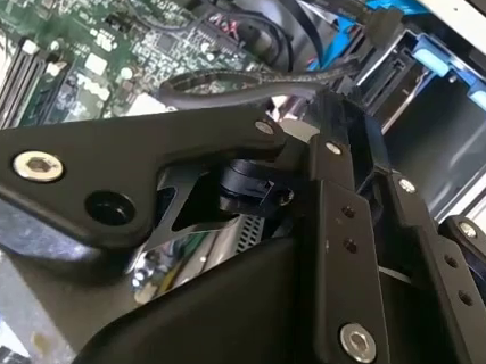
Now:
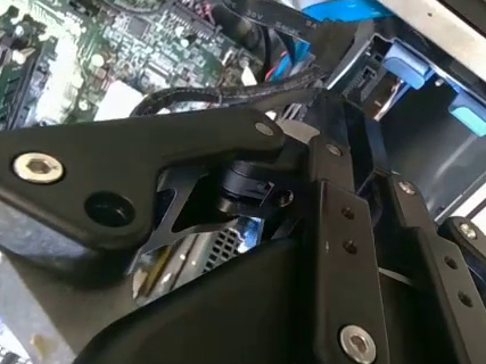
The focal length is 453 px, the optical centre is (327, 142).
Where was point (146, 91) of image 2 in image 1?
[169, 104]
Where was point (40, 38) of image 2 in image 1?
[73, 52]
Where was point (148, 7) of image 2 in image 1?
[177, 25]
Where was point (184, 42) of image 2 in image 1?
[210, 56]
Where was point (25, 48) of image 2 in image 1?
[58, 62]
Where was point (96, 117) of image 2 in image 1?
hidden
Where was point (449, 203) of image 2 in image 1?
[466, 181]
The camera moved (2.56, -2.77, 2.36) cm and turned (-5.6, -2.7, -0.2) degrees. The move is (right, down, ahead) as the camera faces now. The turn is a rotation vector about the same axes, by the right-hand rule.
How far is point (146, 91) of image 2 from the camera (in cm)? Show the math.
Match in image 1: (169, 104)
Lens distortion: small
With the camera's turn undone = (169, 104) rotated by (5.6, 2.7, 0.2) degrees = (191, 59)
Parallax in x = 191 - 146 = 45 px
Pixels from centre = 191 - 327 = -136 px
Depth = (focal length * move right - pixels from centre * move ahead) / parallax = (453 * 2.56 - (-136) * 2.36) / 45 = (1159.68 - (-320.96)) / 45 = 1480.64 / 45 = 32.9 cm
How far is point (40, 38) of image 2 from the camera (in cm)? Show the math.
Match in image 1: (73, 52)
Lens distortion: small
With the camera's turn undone = (73, 52) rotated by (5.6, 2.7, 0.2) degrees = (95, 7)
Parallax in x = 95 - 40 = 55 px
Pixels from centre = 95 - 327 = -232 px
Depth = (focal length * move right - pixels from centre * move ahead) / parallax = (453 * 2.56 - (-232) * 2.36) / 55 = (1159.68 - (-547.52)) / 55 = 1707.2 / 55 = 31.0 cm
